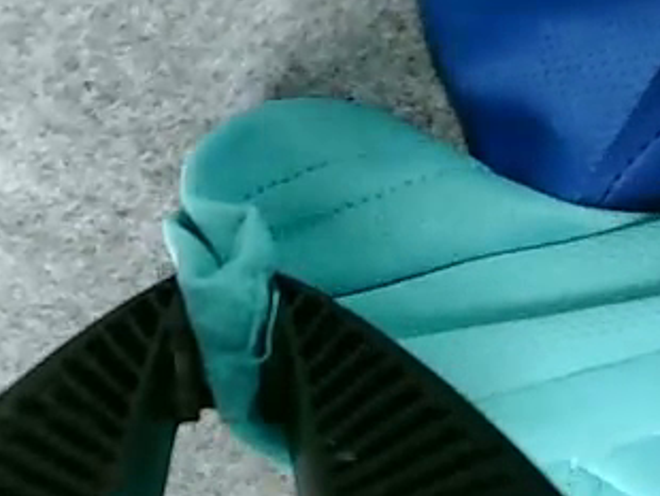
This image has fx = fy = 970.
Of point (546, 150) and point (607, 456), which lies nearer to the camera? Point (546, 150).
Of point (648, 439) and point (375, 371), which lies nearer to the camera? Point (375, 371).
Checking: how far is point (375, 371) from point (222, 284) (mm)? 29 mm.
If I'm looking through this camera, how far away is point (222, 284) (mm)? 130 mm.
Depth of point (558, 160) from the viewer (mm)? 138 mm.
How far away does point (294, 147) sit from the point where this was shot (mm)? 141 mm.
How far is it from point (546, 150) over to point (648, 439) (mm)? 58 mm.
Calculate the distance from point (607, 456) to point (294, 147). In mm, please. 75 mm.
